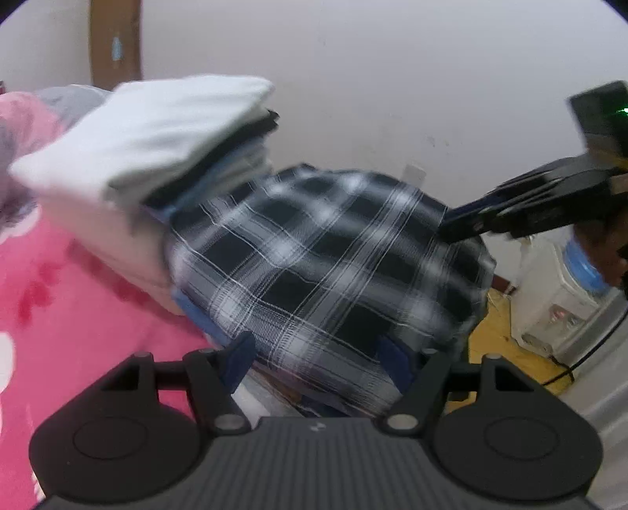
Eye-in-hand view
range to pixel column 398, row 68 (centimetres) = 87.3
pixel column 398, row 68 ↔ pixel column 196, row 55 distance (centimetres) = 100.9
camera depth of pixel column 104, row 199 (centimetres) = 21.0
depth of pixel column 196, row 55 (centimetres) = 112.1
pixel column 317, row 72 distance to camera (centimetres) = 100.6
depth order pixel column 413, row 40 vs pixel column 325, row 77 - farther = pixel column 325, row 77
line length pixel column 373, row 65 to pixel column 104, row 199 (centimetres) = 104.7
